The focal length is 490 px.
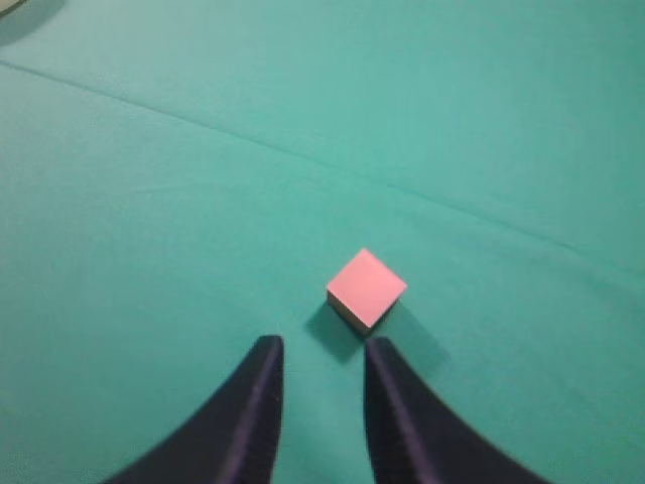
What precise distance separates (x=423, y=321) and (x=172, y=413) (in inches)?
5.84

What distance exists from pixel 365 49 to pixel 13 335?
0.292 m

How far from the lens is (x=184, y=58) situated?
1.176 feet

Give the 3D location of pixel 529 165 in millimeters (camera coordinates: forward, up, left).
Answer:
(332, 39, -137)

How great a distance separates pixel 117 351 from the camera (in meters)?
0.278

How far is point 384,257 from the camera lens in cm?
30.4

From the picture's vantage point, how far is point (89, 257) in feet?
0.978

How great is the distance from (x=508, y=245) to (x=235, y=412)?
10.34 inches

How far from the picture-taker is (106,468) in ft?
0.837

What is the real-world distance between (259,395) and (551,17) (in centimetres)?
39.5

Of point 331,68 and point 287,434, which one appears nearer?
point 287,434

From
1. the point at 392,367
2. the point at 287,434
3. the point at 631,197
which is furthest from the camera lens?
the point at 631,197

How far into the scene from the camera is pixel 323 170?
32.7 cm

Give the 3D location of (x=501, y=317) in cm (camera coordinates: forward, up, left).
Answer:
(29.2, -5.5, -10.4)

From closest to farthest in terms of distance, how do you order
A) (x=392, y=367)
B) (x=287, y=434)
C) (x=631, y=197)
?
(x=392, y=367)
(x=287, y=434)
(x=631, y=197)

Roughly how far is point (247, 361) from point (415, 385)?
1.32 inches

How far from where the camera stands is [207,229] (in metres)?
0.309

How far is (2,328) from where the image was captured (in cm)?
28.1

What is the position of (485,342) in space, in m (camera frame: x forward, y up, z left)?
(0.286, -0.068, -0.092)

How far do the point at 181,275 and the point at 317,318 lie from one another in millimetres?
85

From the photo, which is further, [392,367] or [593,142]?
[593,142]

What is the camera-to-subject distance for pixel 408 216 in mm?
316
